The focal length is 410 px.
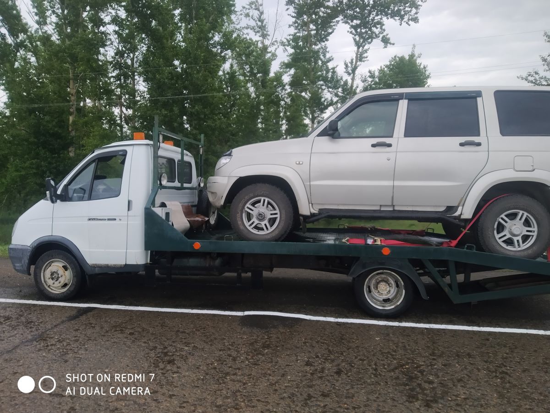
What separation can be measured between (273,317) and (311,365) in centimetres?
134

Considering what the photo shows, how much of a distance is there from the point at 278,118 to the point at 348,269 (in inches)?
563

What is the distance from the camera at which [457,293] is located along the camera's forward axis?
481cm

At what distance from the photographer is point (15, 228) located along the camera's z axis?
571 cm

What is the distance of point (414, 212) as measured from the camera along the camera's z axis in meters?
4.88

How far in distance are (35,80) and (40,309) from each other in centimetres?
1499

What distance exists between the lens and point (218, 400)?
3094 mm

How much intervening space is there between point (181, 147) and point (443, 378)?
178 inches

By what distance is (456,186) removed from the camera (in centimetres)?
468

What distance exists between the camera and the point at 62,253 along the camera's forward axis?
5.56 meters

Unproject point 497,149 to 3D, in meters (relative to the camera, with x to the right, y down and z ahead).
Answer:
(2.51, -0.64, 4.64)

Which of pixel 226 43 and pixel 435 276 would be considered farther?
pixel 226 43

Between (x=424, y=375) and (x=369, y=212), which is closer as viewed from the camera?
(x=424, y=375)

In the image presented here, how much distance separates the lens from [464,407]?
3.04 meters

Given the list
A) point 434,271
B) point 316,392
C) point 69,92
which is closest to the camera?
point 316,392

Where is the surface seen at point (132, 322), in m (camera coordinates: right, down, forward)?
(-1.68, 1.37, 4.84)

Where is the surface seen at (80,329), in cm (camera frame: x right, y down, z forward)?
(-218, 137, 459)

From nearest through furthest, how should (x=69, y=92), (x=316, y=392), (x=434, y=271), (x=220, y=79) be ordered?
1. (x=316, y=392)
2. (x=434, y=271)
3. (x=220, y=79)
4. (x=69, y=92)

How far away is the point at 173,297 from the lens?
6.01m

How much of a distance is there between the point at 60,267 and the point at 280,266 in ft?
9.91

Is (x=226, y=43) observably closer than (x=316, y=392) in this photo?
No

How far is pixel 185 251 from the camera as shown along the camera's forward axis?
512cm

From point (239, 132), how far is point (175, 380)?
1433 cm
